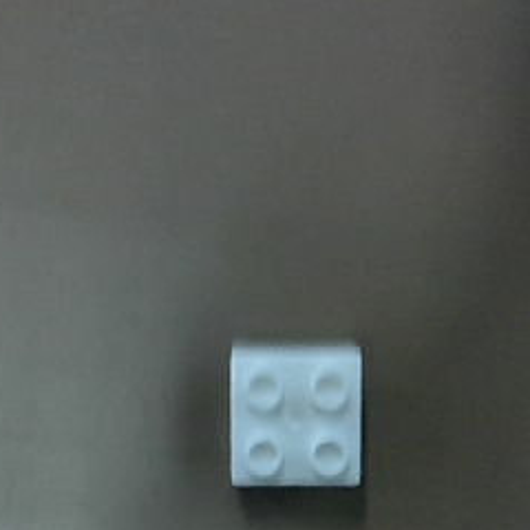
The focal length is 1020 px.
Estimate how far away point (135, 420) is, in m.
0.27
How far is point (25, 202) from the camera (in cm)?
26.0
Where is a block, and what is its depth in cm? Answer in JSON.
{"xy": [301, 418], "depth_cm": 25.8}
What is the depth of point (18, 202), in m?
0.26
